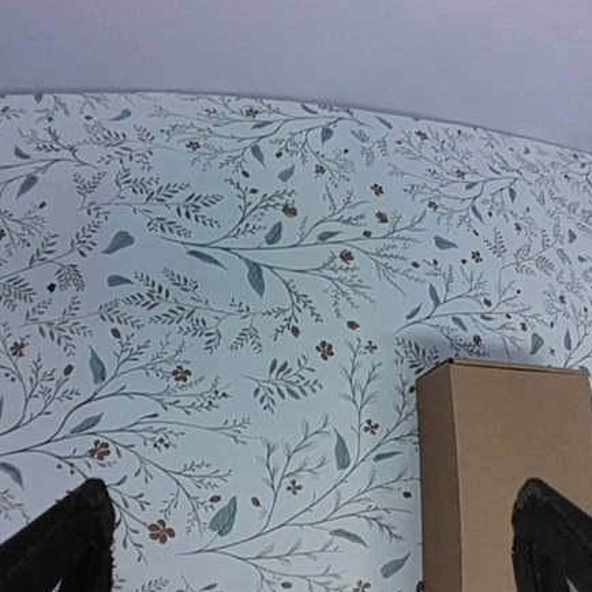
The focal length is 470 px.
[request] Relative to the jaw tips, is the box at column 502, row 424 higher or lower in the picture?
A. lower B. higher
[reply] B
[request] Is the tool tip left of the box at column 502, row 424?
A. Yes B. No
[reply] A
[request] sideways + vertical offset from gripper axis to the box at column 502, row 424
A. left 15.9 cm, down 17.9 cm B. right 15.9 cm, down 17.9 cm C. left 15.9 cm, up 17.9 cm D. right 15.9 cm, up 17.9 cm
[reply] B
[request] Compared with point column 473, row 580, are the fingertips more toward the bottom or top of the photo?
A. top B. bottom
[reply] A
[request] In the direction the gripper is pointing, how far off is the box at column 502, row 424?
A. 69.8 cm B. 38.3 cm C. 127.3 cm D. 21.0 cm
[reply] D
